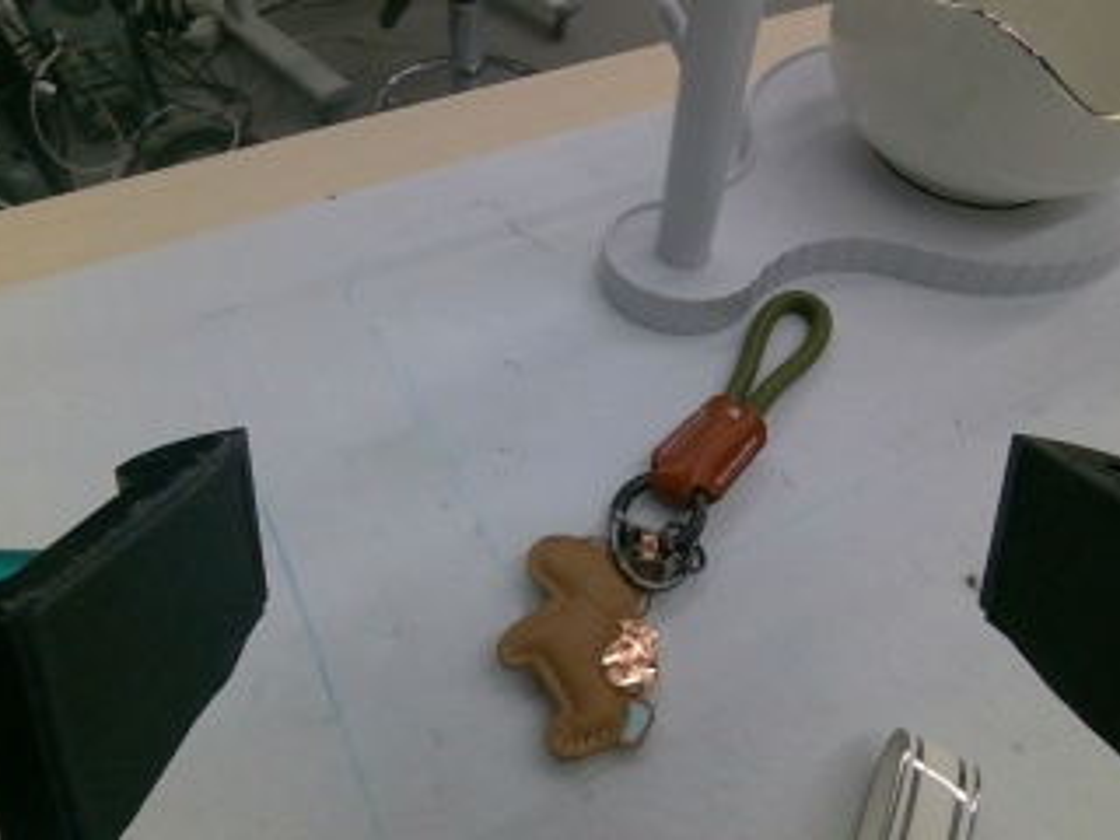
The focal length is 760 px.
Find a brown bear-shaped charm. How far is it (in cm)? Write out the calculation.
Pixel: (558, 638)
Edge pixels: (574, 540), (574, 757)
Size in pixels = 757 - 540 = 217 px
Physical size: about 5.5 cm
Depth = focal length * physical size / size in pixels = 760 * 5.5 / 217 = 19.3 cm
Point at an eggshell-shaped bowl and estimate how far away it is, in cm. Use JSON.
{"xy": [1016, 96], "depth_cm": 23.7}
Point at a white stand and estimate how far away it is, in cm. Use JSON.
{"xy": [820, 215], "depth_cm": 28.9}
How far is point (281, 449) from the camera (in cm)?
23.7
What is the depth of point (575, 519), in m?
0.224
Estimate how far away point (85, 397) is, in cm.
24.8
